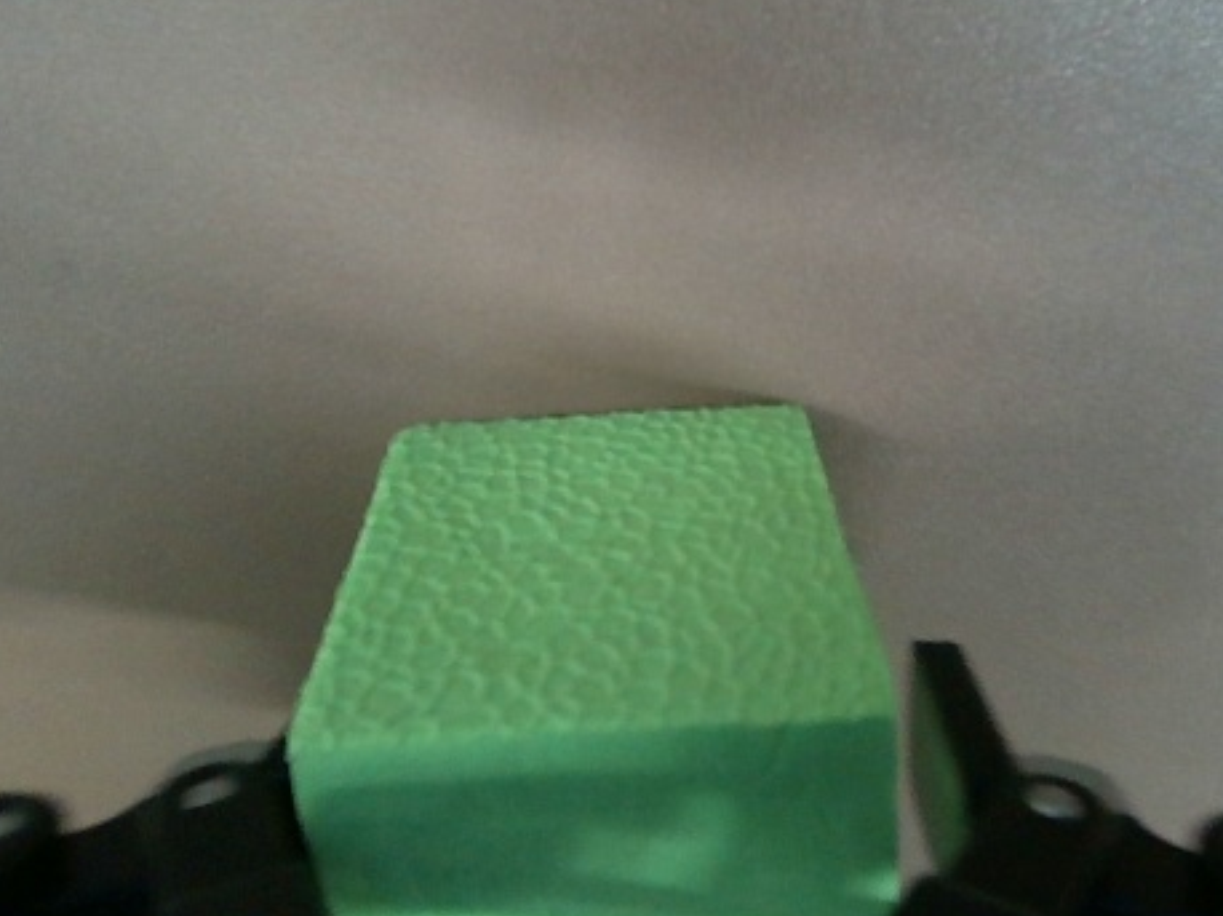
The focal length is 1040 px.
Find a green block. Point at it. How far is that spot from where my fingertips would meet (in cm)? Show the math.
Where the fingertips would meet: at (661, 707), depth ≈ 16.4 cm
Green block: at (596, 711), depth ≈ 9.8 cm
Forward = object depth - fingertip depth = 9.8 - 16.4 = -6.6 cm
Right of the fingertips ≈ -0.2 cm
Down from the fingertips ≈ -2.5 cm
Straight-line distance = √(forward² + right² + down²) = √((-6.6)² + (-0.2)² + (-2.5)²) = 7.1 cm
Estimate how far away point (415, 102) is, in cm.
12.9
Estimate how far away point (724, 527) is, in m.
0.124
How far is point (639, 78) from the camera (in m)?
0.130
